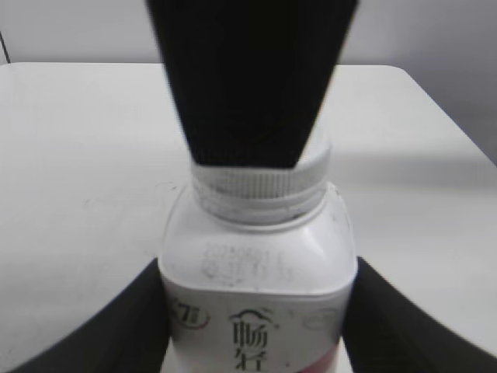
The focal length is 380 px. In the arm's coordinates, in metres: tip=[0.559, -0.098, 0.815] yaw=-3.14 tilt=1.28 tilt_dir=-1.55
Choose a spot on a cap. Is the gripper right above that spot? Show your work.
Cap: pixel (259, 190)
Going straight down, the gripper lands at: (257, 286)
Gap right in the picture: about 0.001 m
Gap up in the picture: about -0.002 m
Picture right, in the arm's axes = (cos(yaw), sin(yaw)) = (cos(-3.14), sin(-3.14)) = (-1.000, -0.002)
Picture up, in the arm's axes = (-sin(yaw), cos(yaw)) = (0.002, -1.000)
Move = gap right * picture right + gap up * picture up = 0.001 * (-1.000, -0.002) + (-0.002) * (0.002, -1.000) = (-0.001, 0.002) m
New position = tip + move = (0.559, -0.098) + (-0.001, 0.002) = (0.558, -0.096) m
Distance to move = sqrt((-0.001)^2 + 0.002^2) = 0.002 m
Lined up (within 0.02 m)? 0.002 < 0.02, so yes
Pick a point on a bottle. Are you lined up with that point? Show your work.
Bottle: pixel (256, 287)
Going straight down, the gripper lands at: (257, 286)
Gap right in the picture: about 0.000 m
Gap up in the picture: about -0.015 m
Picture right, in the arm's axes = (cos(yaw), sin(yaw)) = (cos(-3.14), sin(-3.14)) = (-1.000, -0.002)
Picture up, in the arm's axes = (-sin(yaw), cos(yaw)) = (0.002, -1.000)
Move = gap right * picture right + gap up * picture up = 0.000 * (-1.000, -0.002) + (-0.015) * (0.002, -1.000) = (0.000, 0.015) m
New position = tip + move = (0.559, -0.098) + (0.000, 0.015) = (0.559, -0.083) m
Distance to move = sqrt(0.000^2 + 0.015^2) = 0.015 m
Lined up (within 0.02 m)? 0.015 < 0.02, so yes
